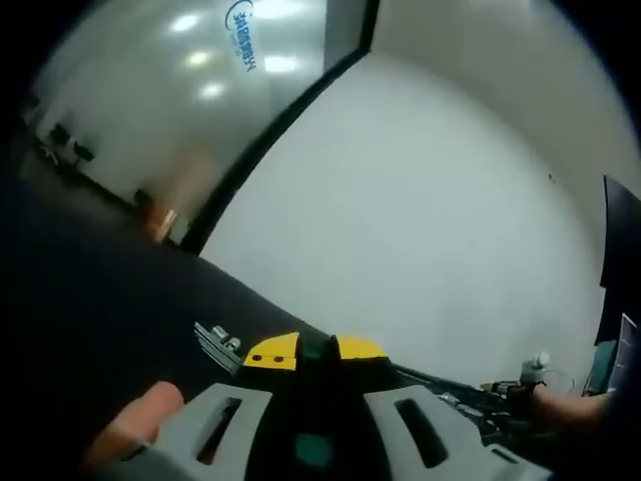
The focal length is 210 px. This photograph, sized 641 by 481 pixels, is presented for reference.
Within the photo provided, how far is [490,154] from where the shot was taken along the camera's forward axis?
32.06 inches

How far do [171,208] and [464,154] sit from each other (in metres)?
1.189

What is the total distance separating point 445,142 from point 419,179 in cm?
29.8

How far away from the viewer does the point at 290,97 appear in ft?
2.393

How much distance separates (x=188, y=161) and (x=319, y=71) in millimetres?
746

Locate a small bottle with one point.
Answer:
(541, 361)

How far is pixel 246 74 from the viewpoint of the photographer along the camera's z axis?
0.445 m

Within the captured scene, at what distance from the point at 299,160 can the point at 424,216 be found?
50.1cm

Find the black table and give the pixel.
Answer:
(90, 311)

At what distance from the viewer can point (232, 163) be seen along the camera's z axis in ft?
2.195

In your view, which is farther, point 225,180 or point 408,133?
point 408,133

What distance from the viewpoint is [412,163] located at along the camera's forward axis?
2.503ft

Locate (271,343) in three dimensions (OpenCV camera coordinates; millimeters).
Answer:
(-26, 50, 93)

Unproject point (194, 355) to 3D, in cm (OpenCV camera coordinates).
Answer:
(-11.8, 10.4, 14.6)

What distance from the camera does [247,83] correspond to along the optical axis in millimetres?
475

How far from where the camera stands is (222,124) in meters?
0.506

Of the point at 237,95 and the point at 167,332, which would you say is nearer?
the point at 167,332

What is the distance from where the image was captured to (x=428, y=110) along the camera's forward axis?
0.844 metres

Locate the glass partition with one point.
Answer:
[190,90]

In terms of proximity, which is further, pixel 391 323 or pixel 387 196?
pixel 387 196
